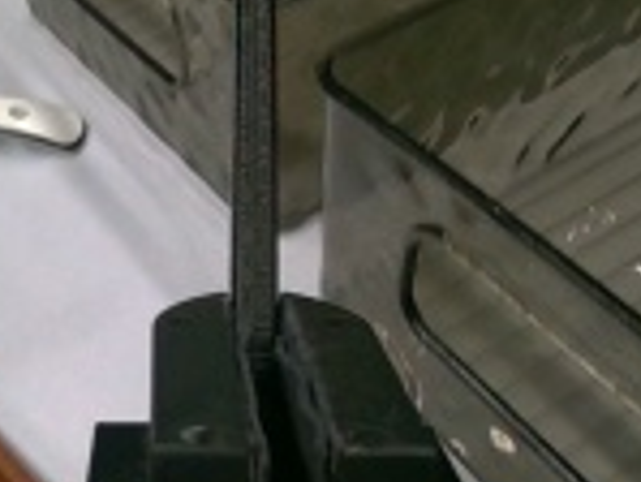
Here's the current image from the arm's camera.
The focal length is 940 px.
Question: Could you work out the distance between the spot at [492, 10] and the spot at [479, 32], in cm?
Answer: 0.5 centimeters

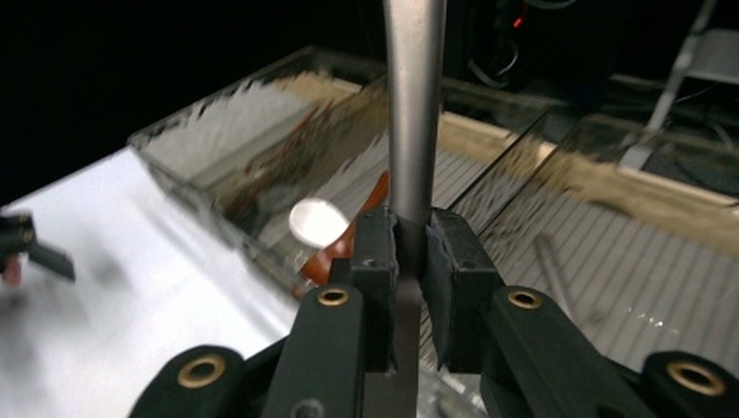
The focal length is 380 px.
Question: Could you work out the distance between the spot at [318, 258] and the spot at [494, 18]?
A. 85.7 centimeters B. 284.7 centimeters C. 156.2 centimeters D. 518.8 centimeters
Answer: C.

